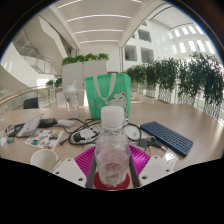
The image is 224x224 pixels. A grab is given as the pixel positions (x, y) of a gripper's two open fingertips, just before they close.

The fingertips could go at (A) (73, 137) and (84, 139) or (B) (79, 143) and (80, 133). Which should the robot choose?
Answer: B

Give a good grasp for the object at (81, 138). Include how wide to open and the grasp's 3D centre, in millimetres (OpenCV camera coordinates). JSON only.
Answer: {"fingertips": [[72, 144], [80, 132]], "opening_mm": 80, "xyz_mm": [-137, 103, 306]}

